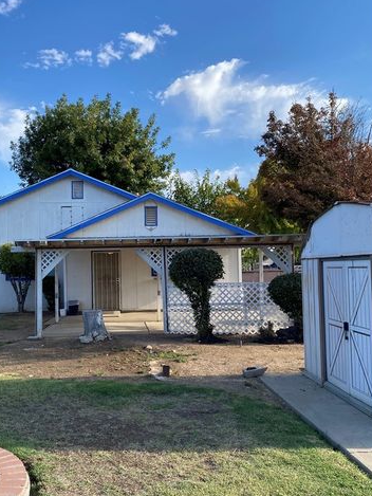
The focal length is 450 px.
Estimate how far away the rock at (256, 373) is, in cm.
726.2
